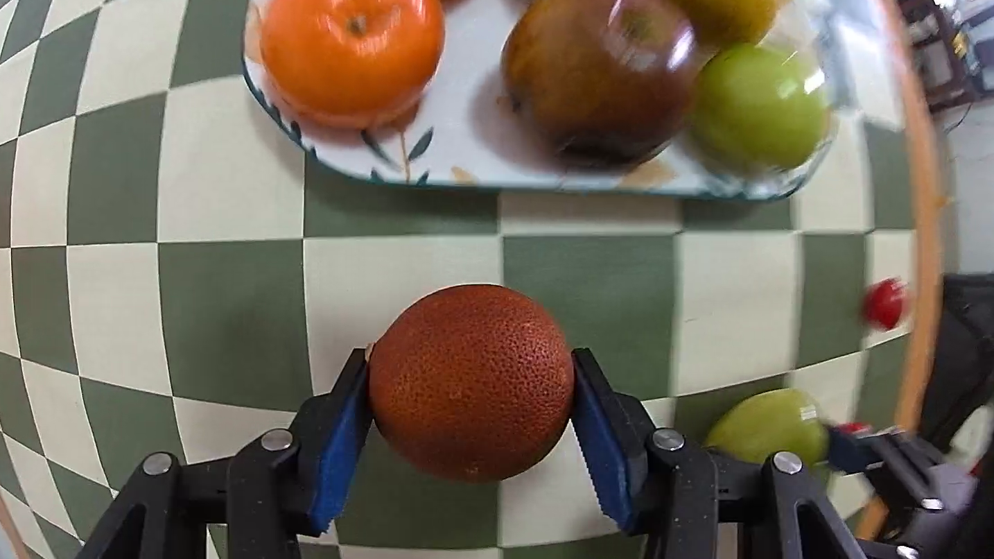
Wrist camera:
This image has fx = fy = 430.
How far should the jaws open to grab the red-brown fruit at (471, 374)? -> 52 mm
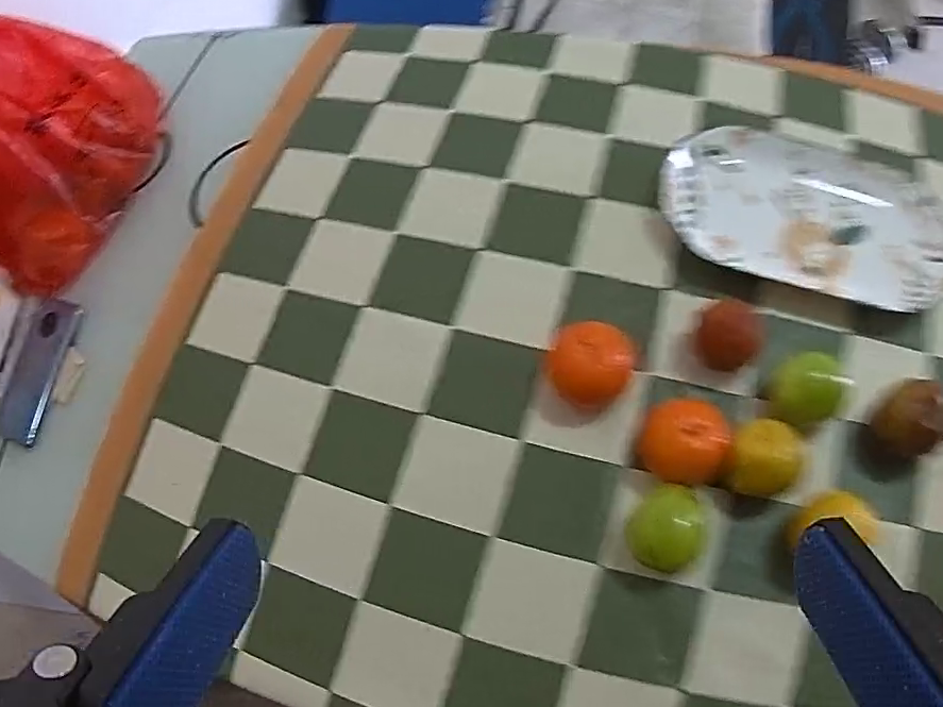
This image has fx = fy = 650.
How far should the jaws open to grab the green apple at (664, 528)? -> 56 mm
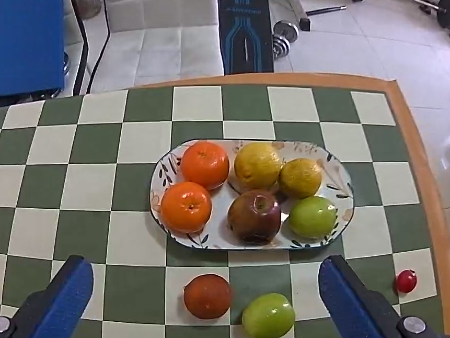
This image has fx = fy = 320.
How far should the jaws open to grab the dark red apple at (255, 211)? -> 64 mm
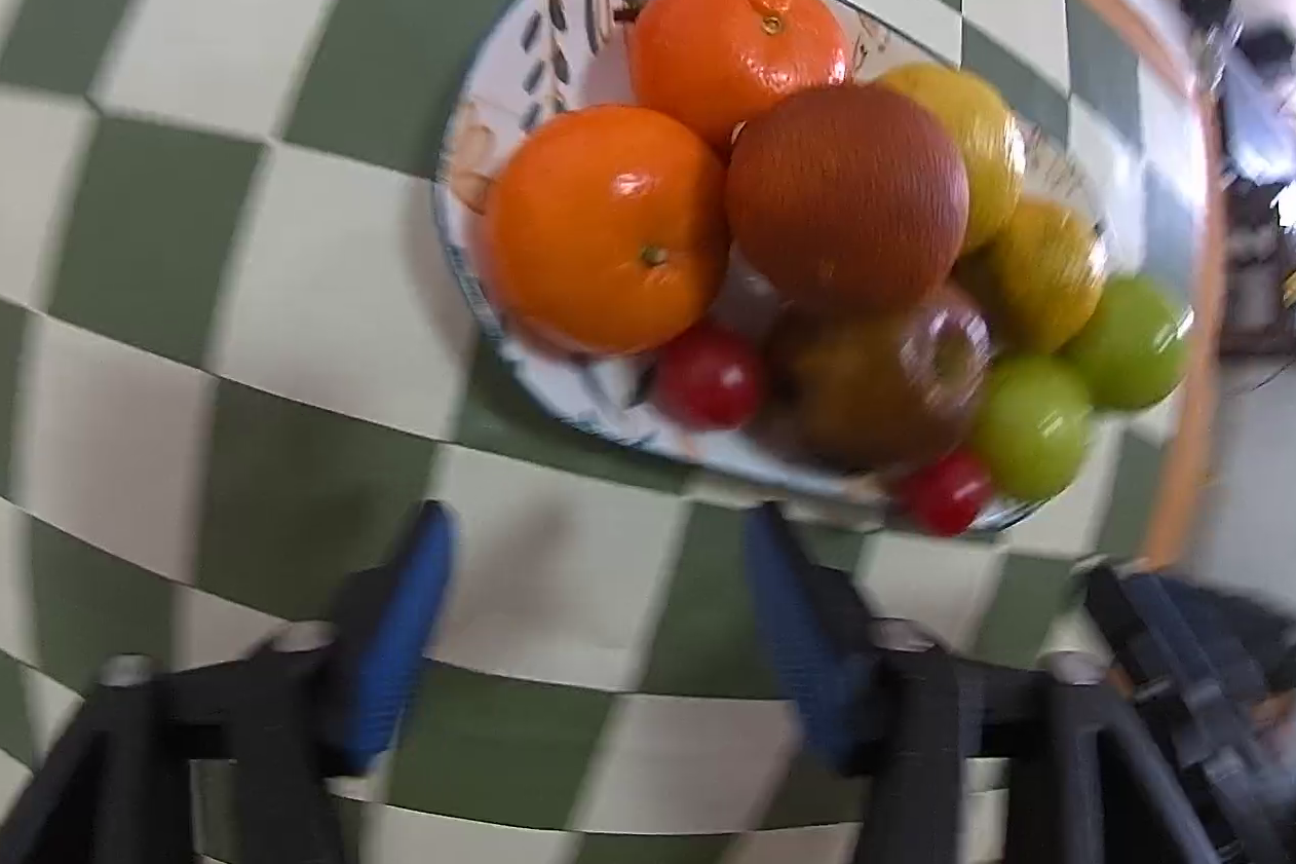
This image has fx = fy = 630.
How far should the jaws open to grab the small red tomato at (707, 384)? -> 29 mm
